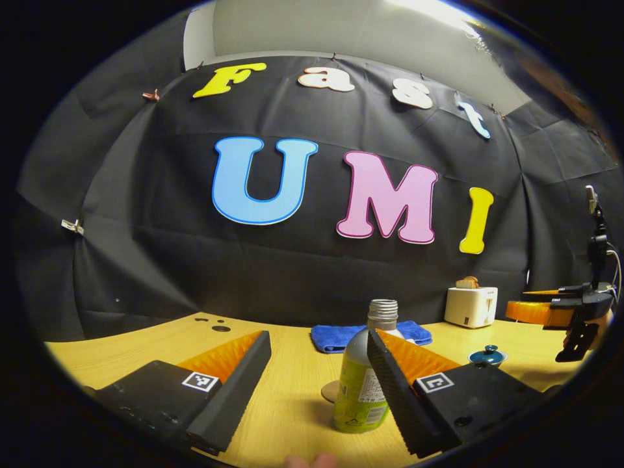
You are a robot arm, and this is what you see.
- Please report the distance between the lens and the round tan coaster at [328, 390].
- ~235 mm
- Which of the silver bottle at [361, 383] and point [411, 335] is at the greater distance from the camera?
- point [411, 335]
- What's the range from the camera to point [214, 316]?
- ~606 mm
- please estimate depth for point [390, 218]
- ~655 mm
